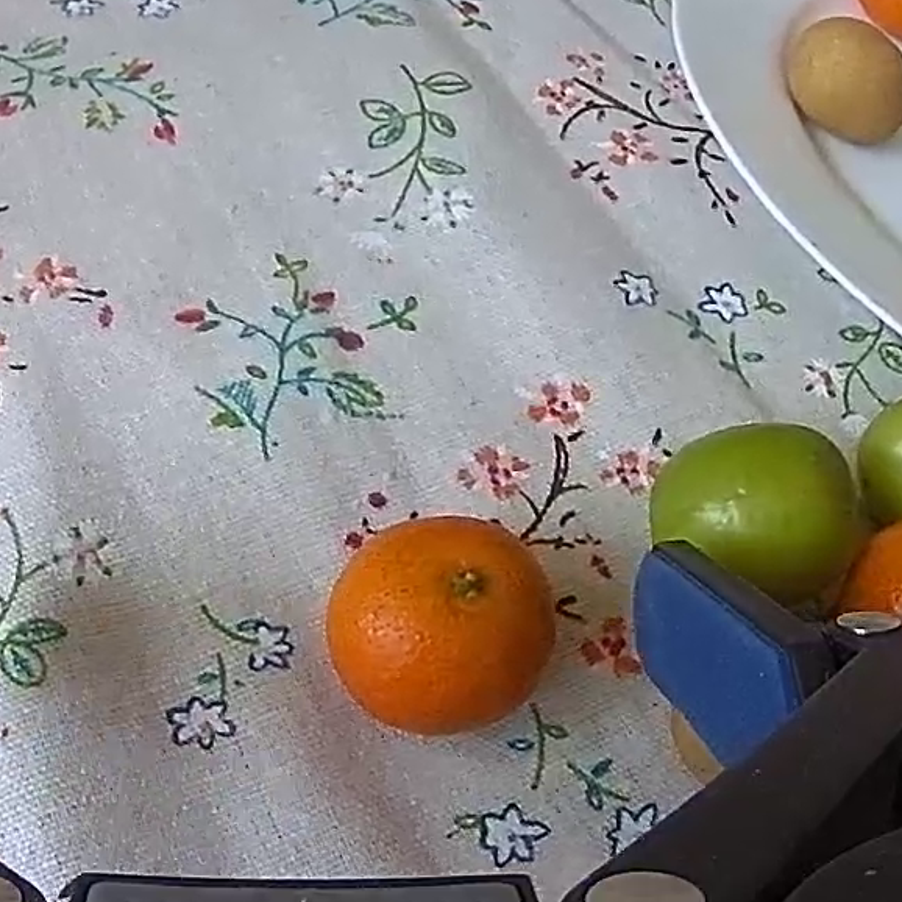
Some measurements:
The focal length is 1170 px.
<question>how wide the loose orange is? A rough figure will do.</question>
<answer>3 cm</answer>
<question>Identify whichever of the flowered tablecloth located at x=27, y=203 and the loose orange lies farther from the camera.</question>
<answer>the flowered tablecloth</answer>
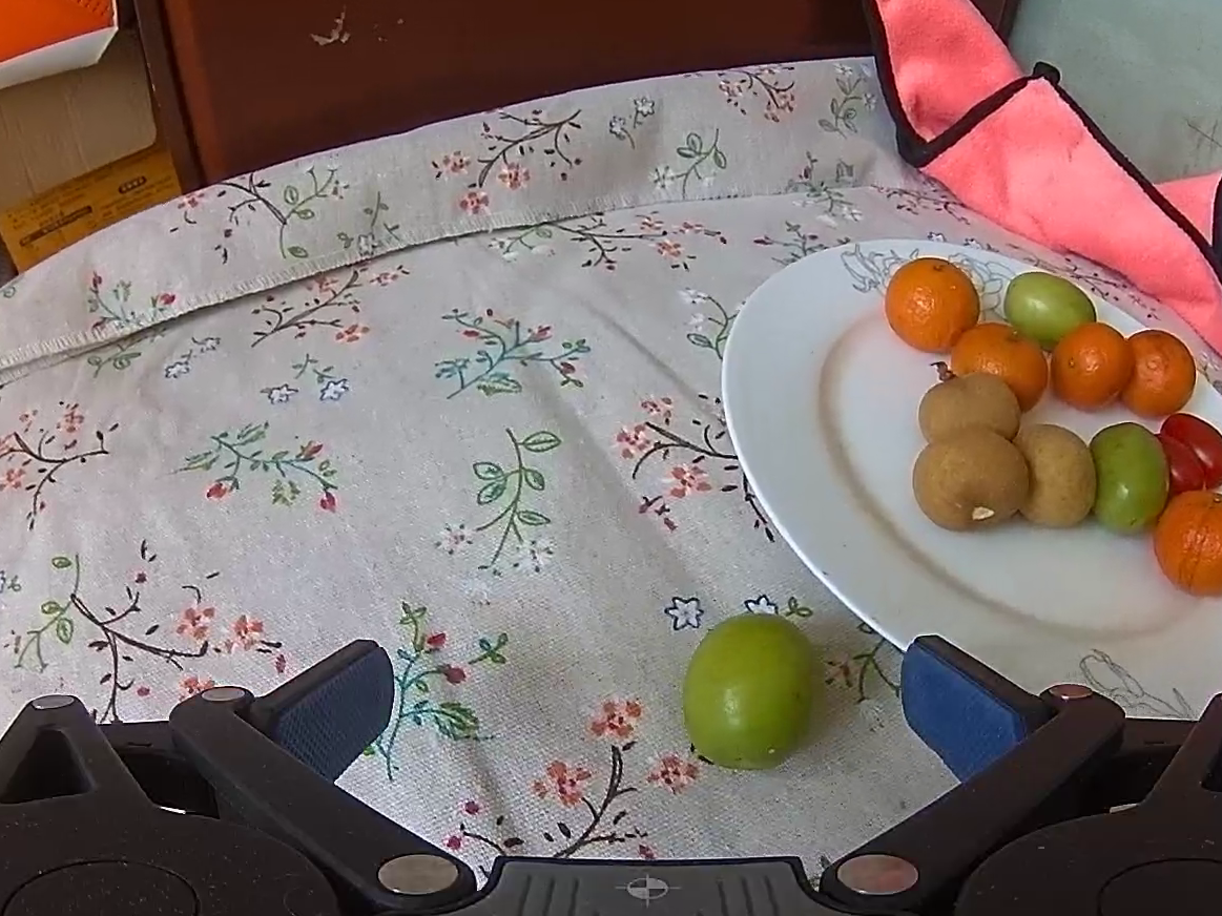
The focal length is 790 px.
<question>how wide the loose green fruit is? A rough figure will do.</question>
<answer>3 cm</answer>
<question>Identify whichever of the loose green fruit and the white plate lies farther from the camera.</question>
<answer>the white plate</answer>
